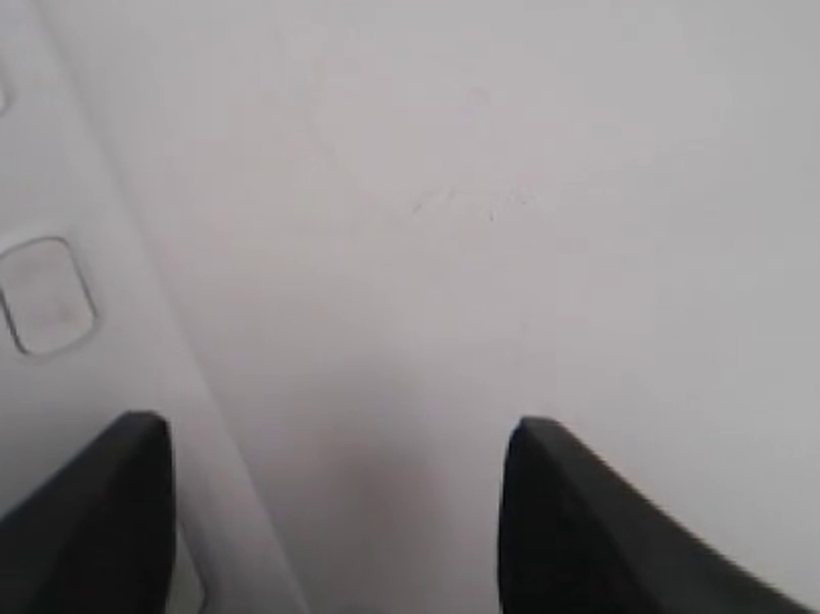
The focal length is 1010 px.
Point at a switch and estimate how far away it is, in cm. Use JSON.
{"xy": [37, 281], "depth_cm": 14.0}
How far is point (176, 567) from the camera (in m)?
0.124
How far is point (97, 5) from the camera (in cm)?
19.3
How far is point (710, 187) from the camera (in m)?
0.179
